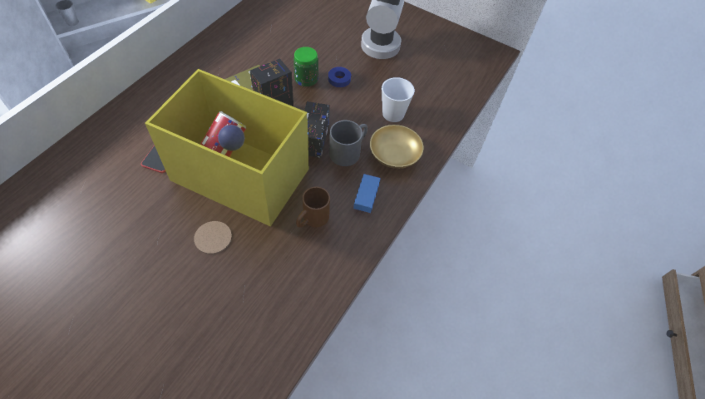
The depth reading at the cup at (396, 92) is 1.42 meters.
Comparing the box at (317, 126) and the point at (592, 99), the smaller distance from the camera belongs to the box at (317, 126).
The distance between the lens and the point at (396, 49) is 1.56 meters.
